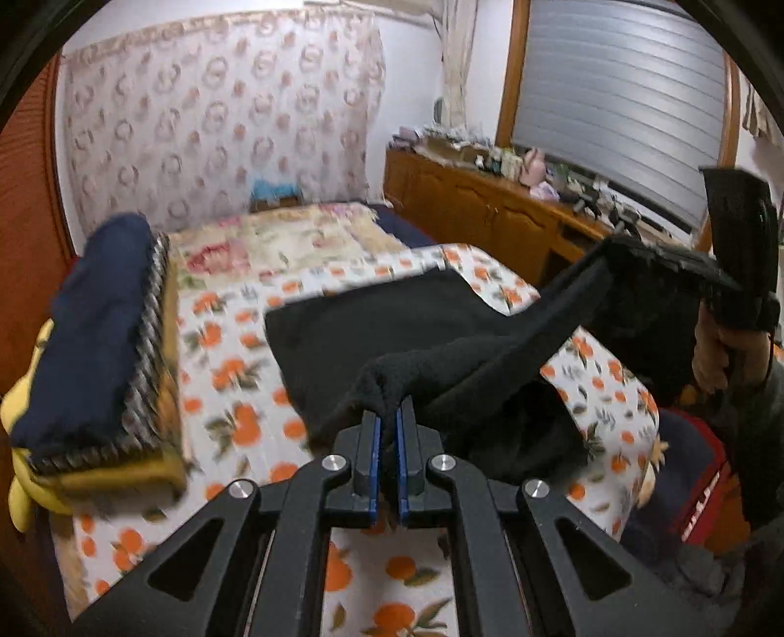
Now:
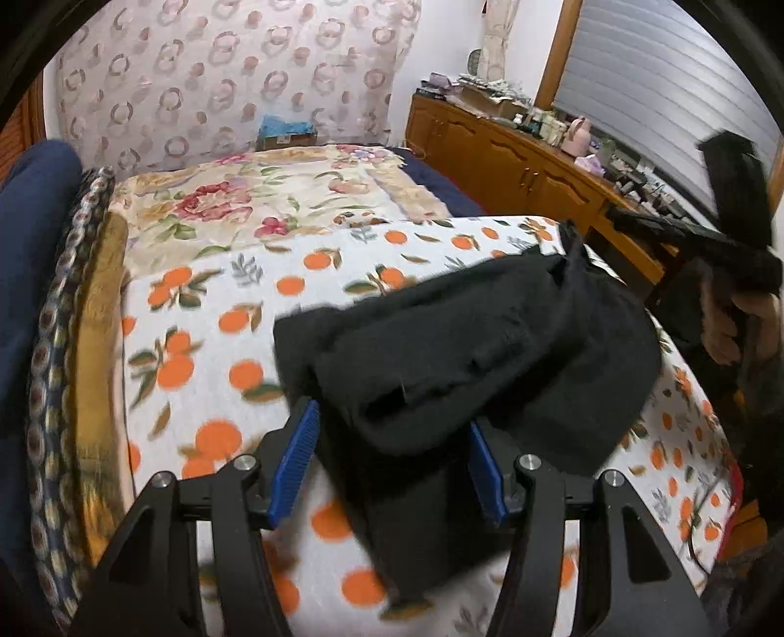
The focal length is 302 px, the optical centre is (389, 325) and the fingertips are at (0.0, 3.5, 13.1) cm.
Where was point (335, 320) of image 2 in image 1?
[298, 307]
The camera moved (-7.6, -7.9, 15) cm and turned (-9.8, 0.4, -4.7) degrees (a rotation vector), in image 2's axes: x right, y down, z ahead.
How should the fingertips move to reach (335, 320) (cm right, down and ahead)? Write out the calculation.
Same point in image 1: (298, 307)
Lens distortion: small
Corrected for the turn = (298, 307) rotated by (9.8, -0.4, 4.7) degrees = (297, 246)
Shift in y = 246 - 320 = -74 px
Pixels from centre = 246 - 325 = -79 px
Depth = (focal length × move down - pixels from centre × move ahead) / shift = (302 × (-7.9) - (-79) × 15) / (-74) = (-2385.8 - (-1185)) / (-74) = -1200.8 / (-74) = 16.2 cm
Right of the camera = (x - centre x) × depth / focal length = (335 - 389) × 16.2 / 302 = -2.9 cm
Down from the camera = (y - centre y) × depth / focal length = (320 - 325) × 16.2 / 302 = -0.3 cm
Offset = (right, down, depth) - fingertips = (-2.9, -0.3, 16.2) - (0.0, 3.5, 13.1) = (-2.9, -3.8, 3.1) cm
Between the fingers? no
